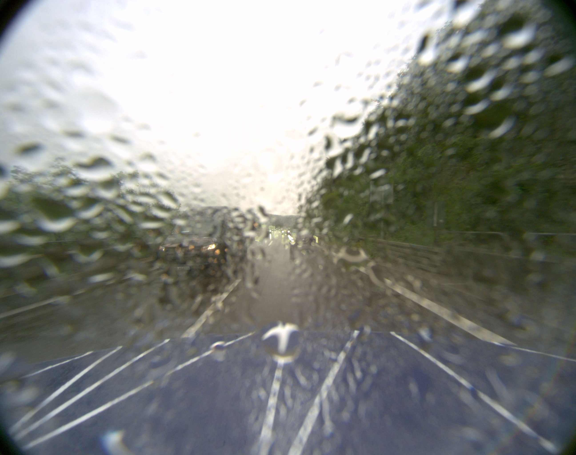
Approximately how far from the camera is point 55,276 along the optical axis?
6.08 metres

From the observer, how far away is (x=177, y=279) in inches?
267

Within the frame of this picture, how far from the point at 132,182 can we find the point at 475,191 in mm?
30782

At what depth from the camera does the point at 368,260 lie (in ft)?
28.4

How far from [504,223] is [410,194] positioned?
16.6ft

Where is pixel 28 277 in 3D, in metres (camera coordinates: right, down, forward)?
(-7.01, 1.28, 5.44)

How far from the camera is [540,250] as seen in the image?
762cm

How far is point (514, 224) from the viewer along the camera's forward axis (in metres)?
8.03

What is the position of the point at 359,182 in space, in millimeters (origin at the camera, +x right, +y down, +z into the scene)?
(9663, -6466, 27763)

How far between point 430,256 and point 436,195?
897cm

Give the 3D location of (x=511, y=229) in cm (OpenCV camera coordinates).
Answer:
(887, -1, 806)

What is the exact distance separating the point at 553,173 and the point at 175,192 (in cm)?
3786

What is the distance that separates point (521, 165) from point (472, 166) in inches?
108

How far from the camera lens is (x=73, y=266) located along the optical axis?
6.61 m

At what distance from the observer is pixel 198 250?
6.28m

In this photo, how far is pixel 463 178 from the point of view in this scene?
11.1 meters

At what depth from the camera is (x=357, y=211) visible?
18840 millimetres

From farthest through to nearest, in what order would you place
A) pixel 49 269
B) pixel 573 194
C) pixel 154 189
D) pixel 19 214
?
pixel 154 189 > pixel 19 214 > pixel 573 194 > pixel 49 269

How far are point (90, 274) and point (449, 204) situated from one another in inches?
615

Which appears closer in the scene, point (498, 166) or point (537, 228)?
point (537, 228)

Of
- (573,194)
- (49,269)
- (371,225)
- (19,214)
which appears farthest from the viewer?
(371,225)

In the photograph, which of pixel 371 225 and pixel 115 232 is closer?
pixel 371 225

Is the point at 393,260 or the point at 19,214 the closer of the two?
the point at 393,260
